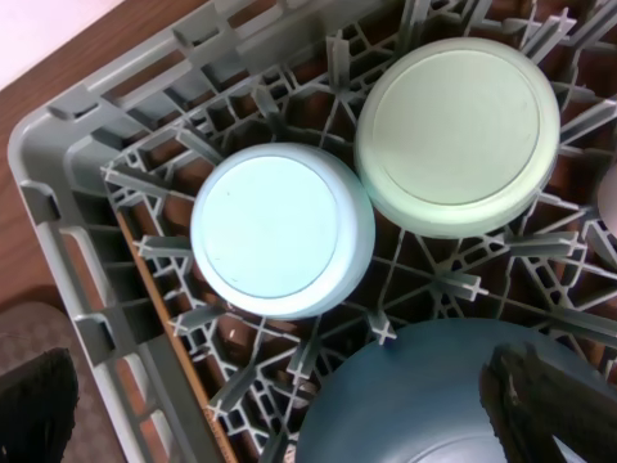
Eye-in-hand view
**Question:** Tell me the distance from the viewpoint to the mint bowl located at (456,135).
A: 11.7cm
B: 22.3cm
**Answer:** B

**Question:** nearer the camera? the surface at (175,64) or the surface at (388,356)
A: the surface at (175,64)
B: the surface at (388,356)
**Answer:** B

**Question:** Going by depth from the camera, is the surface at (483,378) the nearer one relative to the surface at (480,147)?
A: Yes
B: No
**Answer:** A

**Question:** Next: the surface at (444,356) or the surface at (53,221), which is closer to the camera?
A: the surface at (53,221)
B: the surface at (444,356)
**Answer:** B

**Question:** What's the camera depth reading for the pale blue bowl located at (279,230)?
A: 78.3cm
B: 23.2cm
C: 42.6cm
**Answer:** B

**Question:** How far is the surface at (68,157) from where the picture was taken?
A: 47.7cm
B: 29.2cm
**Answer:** B

